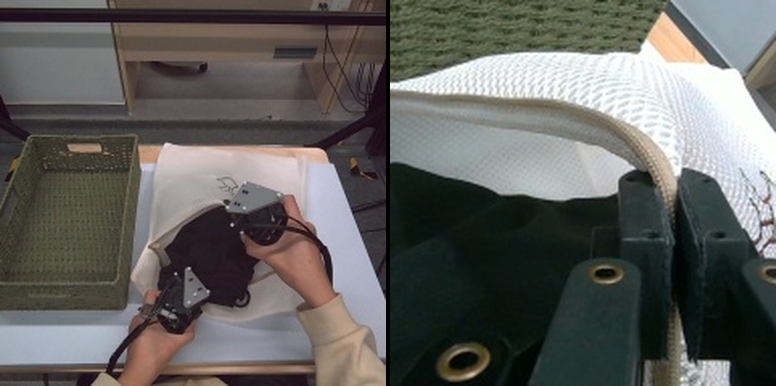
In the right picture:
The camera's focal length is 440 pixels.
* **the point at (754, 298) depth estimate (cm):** 6.4
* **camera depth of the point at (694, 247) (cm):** 7.9
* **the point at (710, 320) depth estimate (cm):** 7.8
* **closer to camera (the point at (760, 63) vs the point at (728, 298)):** point at (728, 298)
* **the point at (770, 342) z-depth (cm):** 5.9
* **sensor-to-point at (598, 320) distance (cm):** 6.1
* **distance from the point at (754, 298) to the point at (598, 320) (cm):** 2.4
